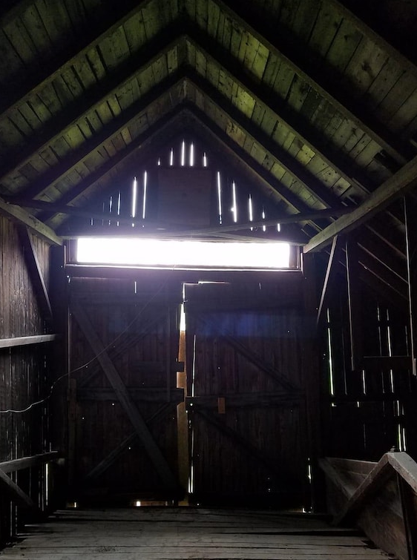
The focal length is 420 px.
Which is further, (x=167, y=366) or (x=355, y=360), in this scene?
(x=167, y=366)

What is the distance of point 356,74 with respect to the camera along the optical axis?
3.56m

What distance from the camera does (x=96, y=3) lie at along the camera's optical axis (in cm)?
345

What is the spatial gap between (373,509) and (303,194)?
3629 millimetres

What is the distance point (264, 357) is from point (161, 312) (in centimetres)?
170

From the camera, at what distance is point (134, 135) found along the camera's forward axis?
5483mm

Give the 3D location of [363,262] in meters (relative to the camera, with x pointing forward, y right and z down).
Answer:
(5.88, 2.13, -0.24)

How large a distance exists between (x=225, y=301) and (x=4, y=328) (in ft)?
10.3

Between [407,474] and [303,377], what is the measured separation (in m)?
3.38

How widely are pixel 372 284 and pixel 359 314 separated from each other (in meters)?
1.28

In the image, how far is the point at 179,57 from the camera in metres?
4.80

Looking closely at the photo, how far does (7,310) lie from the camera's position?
4.48 metres

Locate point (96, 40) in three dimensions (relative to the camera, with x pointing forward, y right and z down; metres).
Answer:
(3.50, -0.91, -1.95)

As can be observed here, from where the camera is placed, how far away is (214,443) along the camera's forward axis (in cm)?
620

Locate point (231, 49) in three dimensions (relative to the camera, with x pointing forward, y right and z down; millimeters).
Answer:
(4207, 218, -2240)

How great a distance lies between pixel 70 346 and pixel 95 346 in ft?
1.17

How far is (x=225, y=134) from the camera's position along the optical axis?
18.9 ft

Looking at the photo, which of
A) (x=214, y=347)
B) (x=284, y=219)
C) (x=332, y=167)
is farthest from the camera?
(x=214, y=347)

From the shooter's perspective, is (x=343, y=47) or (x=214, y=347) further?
(x=214, y=347)

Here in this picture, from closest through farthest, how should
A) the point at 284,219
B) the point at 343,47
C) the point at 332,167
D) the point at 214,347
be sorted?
the point at 343,47, the point at 332,167, the point at 284,219, the point at 214,347

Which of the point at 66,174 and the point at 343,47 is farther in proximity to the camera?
the point at 66,174

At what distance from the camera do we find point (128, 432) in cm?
608

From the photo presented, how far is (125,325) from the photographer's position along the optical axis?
20.4ft
